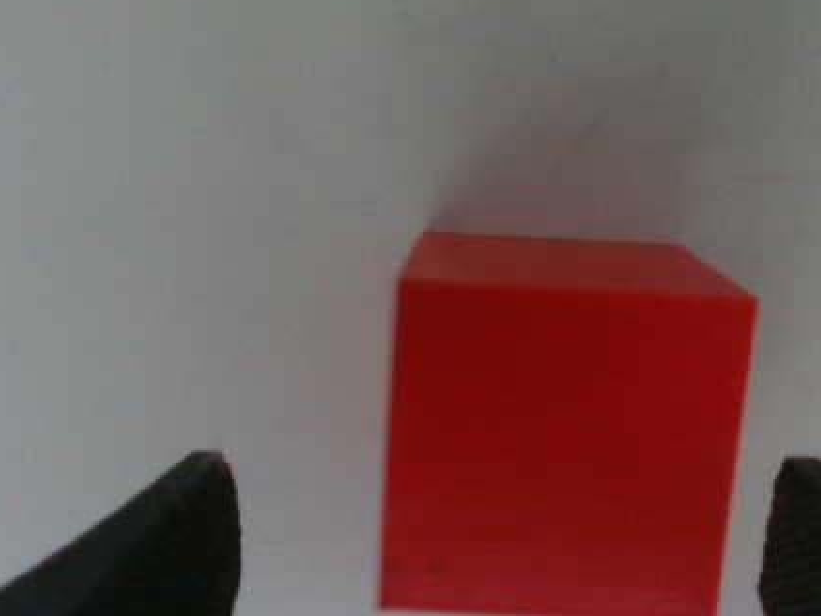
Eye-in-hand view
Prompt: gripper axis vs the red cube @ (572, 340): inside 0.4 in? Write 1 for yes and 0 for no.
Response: 0

